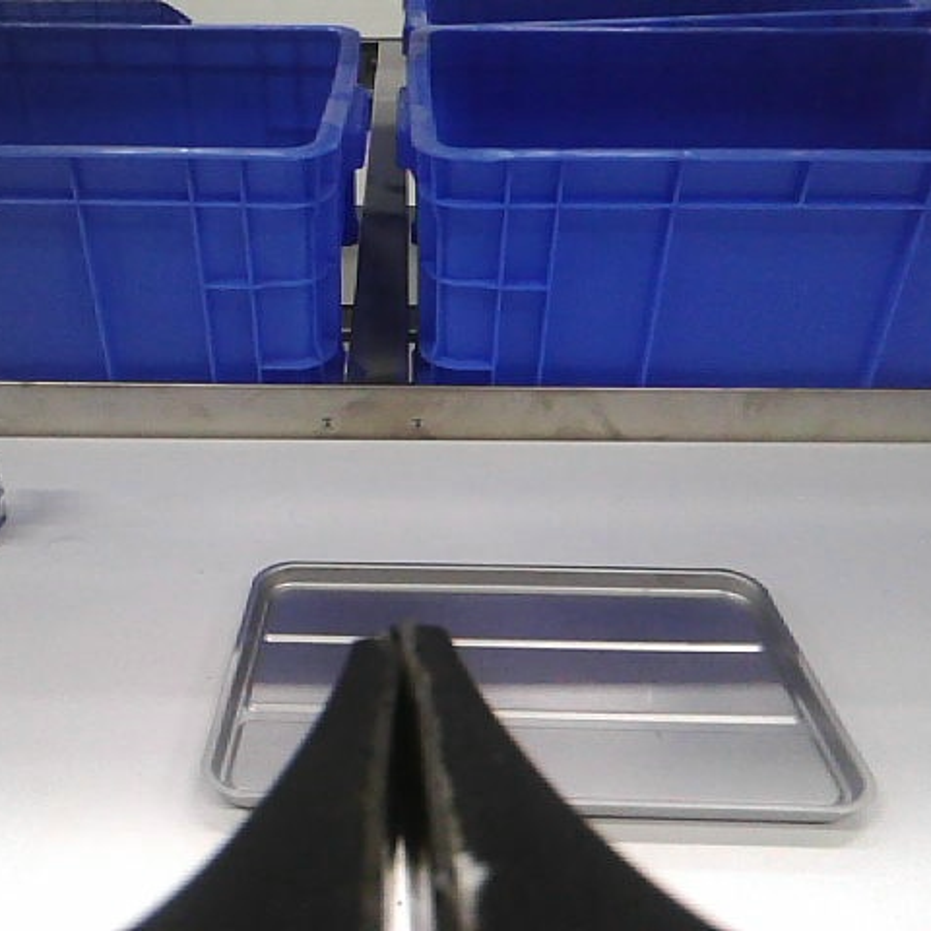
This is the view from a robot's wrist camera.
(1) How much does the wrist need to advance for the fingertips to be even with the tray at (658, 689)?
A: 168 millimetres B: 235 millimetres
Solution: B: 235 millimetres
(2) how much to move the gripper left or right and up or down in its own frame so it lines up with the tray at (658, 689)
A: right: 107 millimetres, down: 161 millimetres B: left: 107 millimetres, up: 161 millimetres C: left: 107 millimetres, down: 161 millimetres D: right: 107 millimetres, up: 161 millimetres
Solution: A: right: 107 millimetres, down: 161 millimetres
